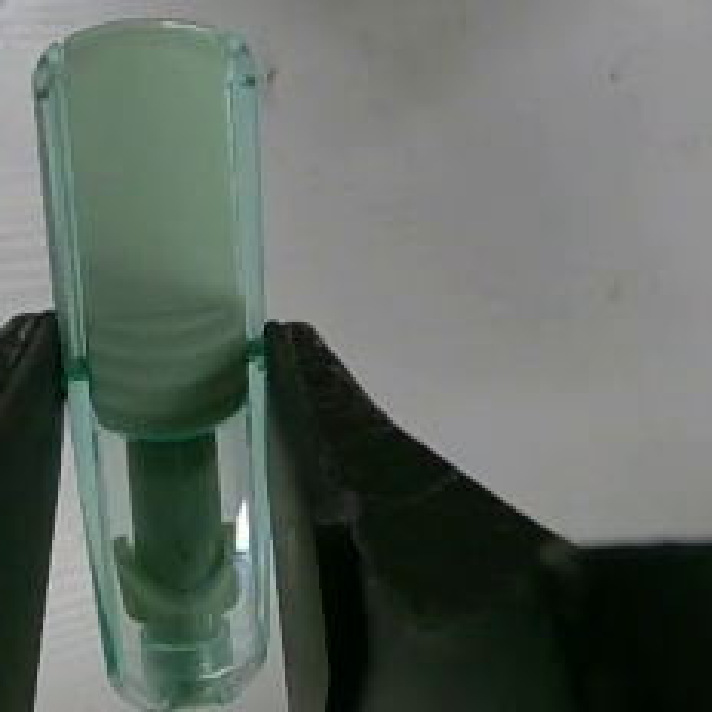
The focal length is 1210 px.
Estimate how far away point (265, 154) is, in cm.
28.9
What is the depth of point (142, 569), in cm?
14.5
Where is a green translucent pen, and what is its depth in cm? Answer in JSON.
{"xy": [145, 105], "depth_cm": 13.9}
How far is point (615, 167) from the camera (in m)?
0.339
